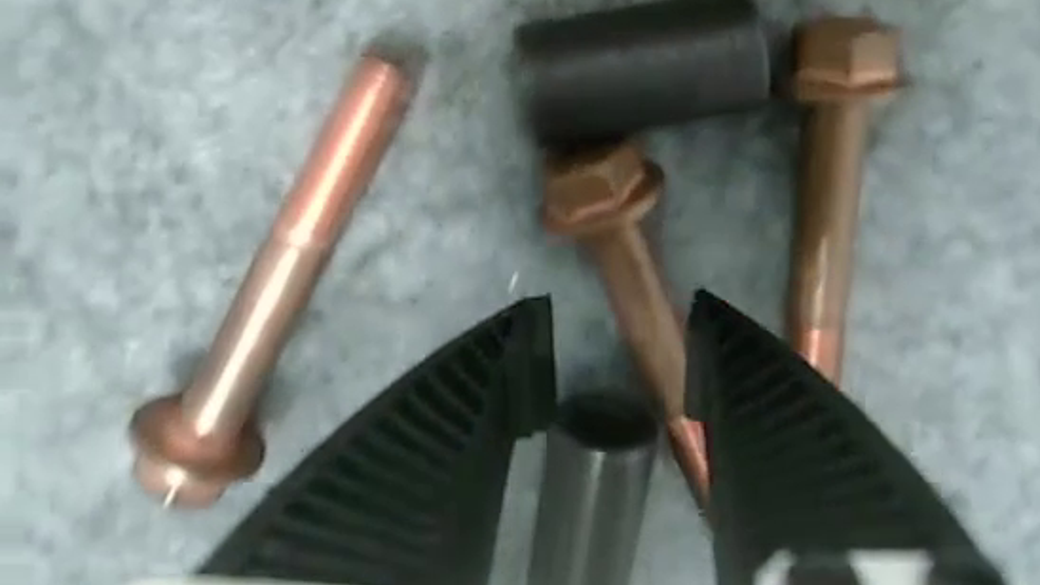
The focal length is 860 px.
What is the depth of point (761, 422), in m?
0.095
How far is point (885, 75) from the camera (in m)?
0.119
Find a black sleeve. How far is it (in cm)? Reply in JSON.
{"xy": [646, 65], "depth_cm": 11.4}
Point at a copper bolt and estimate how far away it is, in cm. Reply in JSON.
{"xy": [636, 274], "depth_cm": 12.6}
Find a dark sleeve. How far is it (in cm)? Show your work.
Position in the image: (593, 492)
Endpoints: (539, 498), (644, 514)
Apparent size = sqrt((644 - 539)^2 + (514 - 498)^2) = 106 px
Physical size ≈ 1.7 cm
Distance from the camera = focal length * physical size / apparent size = 860 * 1.7 / 106 = 13.8 cm
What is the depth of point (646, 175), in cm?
12.2
